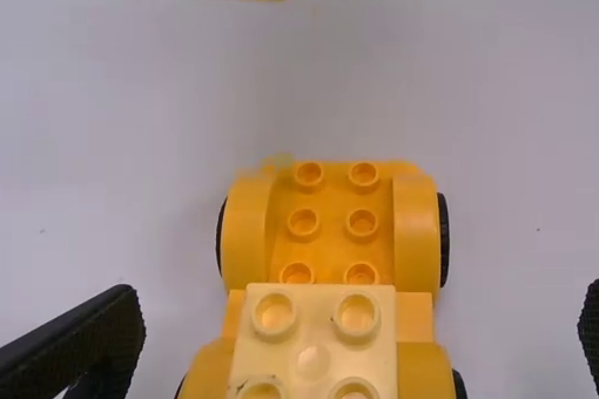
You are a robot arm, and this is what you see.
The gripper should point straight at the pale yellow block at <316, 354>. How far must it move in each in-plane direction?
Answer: 0.3 inches to the left; 0.1 inches down
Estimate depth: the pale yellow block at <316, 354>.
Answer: 3.4 inches
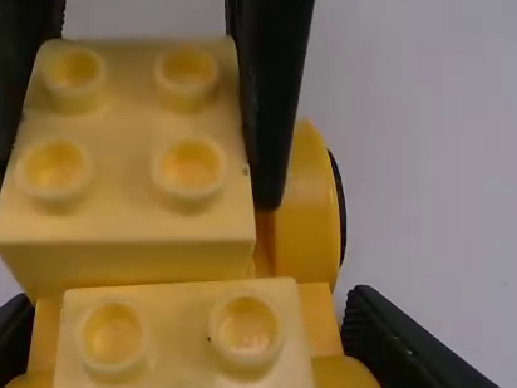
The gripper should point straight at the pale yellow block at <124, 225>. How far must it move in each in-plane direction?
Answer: 0.4 inches to the left; 1.3 inches up
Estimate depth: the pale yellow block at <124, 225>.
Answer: 2.6 inches
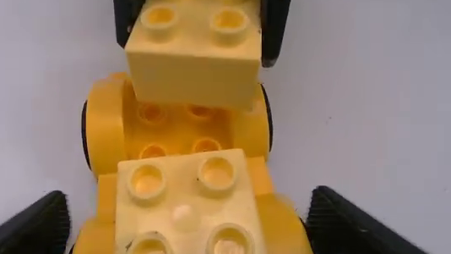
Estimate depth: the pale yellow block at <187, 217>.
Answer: 2.8 inches
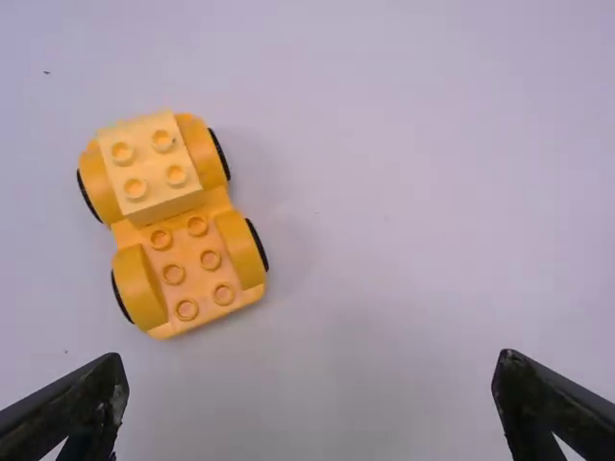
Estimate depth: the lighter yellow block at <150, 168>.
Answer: 5.8 inches
